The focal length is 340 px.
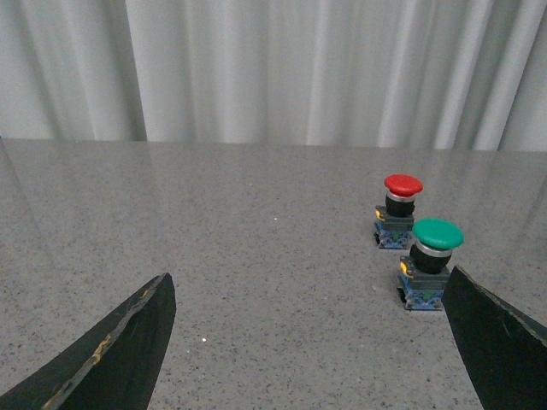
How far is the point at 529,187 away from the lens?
0.522 meters

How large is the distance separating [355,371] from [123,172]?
0.463 meters

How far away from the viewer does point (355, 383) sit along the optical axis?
0.775 ft

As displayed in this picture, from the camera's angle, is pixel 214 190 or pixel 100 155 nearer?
pixel 214 190

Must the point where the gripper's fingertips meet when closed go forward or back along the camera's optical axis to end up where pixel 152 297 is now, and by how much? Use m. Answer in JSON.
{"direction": "back", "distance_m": 0.019}

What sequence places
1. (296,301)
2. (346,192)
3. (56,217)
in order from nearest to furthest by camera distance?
1. (296,301)
2. (56,217)
3. (346,192)

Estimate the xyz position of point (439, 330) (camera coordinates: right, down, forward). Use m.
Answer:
(0.137, 0.099, 0.278)

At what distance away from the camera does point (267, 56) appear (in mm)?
622

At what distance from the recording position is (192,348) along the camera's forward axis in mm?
260

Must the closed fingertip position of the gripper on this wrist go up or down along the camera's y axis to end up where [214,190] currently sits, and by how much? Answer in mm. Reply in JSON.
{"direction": "up", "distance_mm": 49}

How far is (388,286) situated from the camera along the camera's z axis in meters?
0.323

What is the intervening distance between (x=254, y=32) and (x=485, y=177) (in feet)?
1.513

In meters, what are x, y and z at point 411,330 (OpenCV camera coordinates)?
(0.113, 0.098, 0.278)

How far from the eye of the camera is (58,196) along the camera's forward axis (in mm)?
478

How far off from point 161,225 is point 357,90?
0.446m

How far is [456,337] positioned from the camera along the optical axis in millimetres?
94

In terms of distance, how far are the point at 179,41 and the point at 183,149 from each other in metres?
0.192

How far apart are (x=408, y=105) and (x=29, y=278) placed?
25.20 inches

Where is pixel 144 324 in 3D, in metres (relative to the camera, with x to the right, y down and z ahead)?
(-0.030, 0.027, 0.079)

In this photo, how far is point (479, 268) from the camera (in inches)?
13.71

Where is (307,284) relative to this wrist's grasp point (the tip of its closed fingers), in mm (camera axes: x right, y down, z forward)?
(23, 50, 223)

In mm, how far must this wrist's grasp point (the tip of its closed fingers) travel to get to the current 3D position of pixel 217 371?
177

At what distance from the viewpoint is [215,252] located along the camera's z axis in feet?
1.206

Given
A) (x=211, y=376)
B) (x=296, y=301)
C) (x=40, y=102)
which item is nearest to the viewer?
(x=211, y=376)

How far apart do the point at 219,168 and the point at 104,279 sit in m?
0.285

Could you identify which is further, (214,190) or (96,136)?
(96,136)
